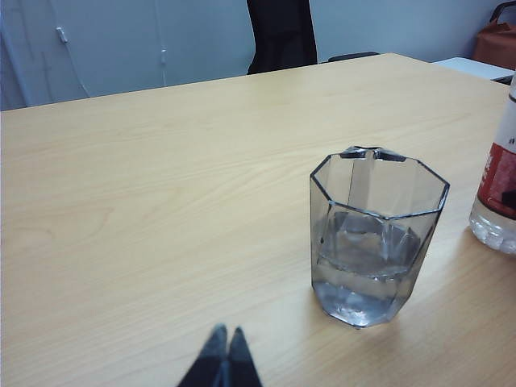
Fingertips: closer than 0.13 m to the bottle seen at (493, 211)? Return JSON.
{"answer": false}

